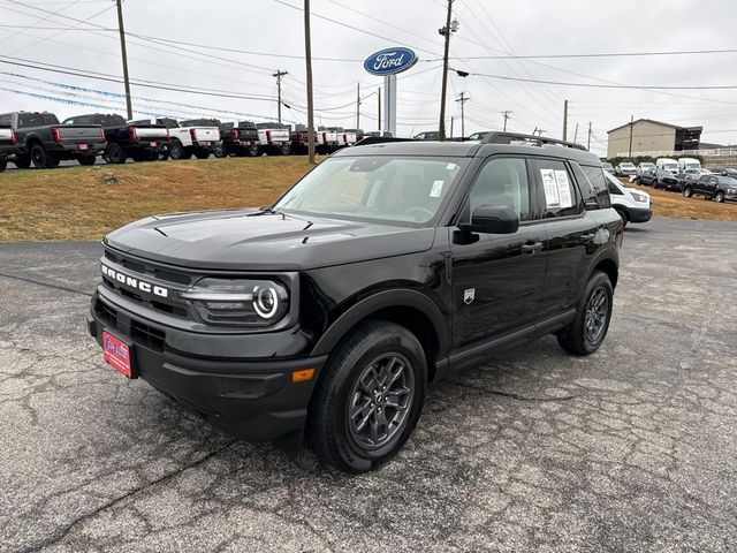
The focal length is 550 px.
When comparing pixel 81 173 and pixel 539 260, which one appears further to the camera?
pixel 81 173

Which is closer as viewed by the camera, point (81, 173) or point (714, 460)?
point (714, 460)

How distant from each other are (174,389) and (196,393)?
6.2 inches

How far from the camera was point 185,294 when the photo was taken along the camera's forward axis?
2.54 meters

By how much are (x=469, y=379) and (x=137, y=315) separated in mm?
2521

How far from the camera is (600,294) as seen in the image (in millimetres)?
4949

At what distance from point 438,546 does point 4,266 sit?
7.87 metres

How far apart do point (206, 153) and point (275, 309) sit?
2449 centimetres

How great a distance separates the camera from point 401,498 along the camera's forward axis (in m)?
2.73

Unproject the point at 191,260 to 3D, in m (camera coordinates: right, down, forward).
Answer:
(-0.81, -0.07, 2.55)

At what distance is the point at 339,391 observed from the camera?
8.65 ft

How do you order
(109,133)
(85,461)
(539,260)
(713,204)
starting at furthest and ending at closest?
(713,204)
(109,133)
(539,260)
(85,461)

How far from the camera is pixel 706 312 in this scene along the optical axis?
21.6ft

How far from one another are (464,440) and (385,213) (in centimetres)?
146

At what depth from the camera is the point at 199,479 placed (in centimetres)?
283

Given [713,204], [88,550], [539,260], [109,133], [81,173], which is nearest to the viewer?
[88,550]

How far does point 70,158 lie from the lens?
60.6 feet

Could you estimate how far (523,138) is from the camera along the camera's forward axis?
4.21m

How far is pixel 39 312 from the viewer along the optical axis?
5629 mm

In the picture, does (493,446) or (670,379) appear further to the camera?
(670,379)

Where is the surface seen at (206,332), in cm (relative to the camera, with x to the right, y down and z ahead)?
(-72, 25, 247)

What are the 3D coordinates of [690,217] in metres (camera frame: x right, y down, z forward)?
(11.78, -2.17, 20.28)

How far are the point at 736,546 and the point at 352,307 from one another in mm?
1997
